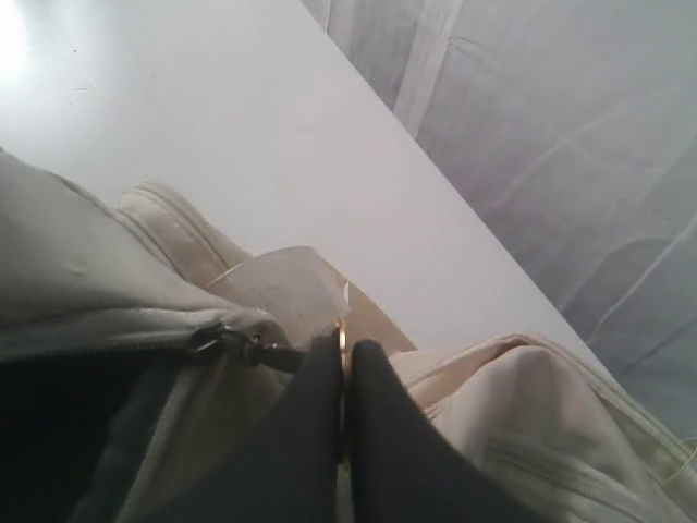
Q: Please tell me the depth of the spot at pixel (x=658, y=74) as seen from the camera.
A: Around 43.2 cm
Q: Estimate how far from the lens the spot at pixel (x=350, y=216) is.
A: Around 47.8 cm
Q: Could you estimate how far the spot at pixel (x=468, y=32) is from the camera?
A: Around 60.3 cm
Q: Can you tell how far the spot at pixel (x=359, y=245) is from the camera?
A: Around 45.7 cm
